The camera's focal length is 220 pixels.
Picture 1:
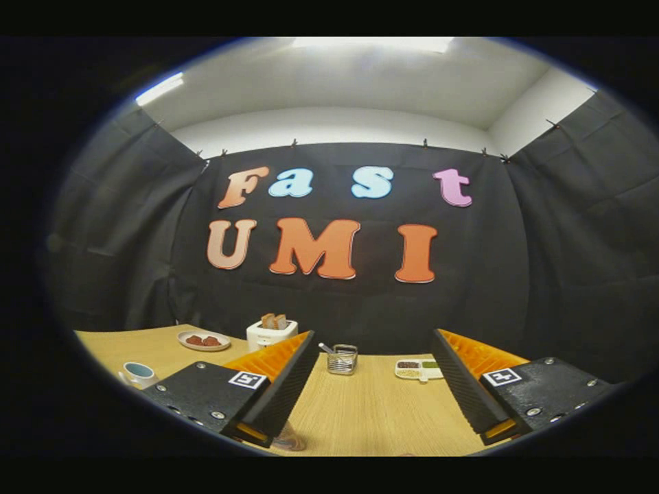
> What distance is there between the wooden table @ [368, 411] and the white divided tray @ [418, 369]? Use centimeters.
28.0 centimetres
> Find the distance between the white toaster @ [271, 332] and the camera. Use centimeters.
56.3 centimetres
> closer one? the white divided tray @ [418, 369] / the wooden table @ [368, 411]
the wooden table
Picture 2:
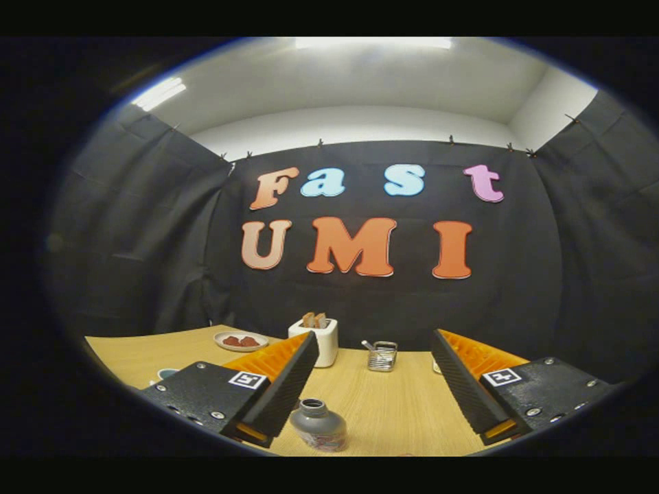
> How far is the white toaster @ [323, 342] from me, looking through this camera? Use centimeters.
56.8 centimetres
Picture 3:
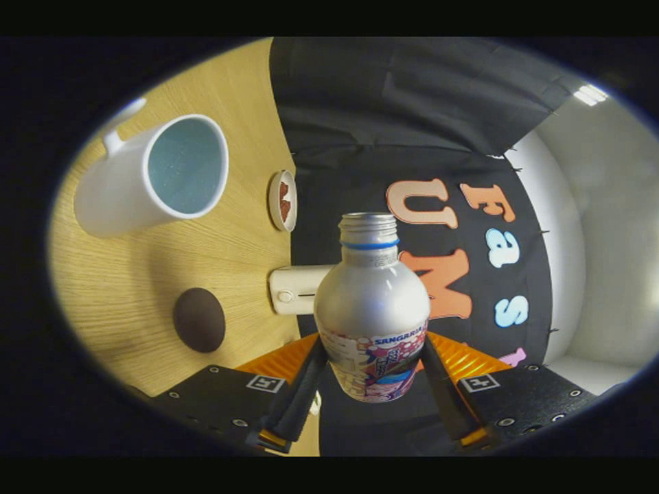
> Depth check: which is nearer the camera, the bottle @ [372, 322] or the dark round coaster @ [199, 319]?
the bottle
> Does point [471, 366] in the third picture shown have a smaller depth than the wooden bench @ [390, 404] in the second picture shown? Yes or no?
yes
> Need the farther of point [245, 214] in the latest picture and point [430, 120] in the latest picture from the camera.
point [430, 120] in the latest picture
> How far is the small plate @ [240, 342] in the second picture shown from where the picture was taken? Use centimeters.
74.0 centimetres
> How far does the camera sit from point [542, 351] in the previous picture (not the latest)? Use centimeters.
54.0 centimetres
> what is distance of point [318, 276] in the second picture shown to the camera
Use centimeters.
93.1 centimetres
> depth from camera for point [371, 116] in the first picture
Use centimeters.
180.7 centimetres
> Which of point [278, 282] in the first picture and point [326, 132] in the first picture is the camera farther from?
point [326, 132] in the first picture
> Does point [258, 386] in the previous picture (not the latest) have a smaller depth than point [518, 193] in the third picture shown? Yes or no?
yes
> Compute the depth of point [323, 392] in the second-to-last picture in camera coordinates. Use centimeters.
44.0 centimetres
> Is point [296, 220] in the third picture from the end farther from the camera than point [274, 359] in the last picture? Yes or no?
yes
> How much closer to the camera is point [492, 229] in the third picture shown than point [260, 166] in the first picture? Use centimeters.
30.5 centimetres
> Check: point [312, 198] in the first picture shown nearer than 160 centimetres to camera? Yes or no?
yes
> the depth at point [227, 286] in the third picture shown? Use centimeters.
30.9 centimetres
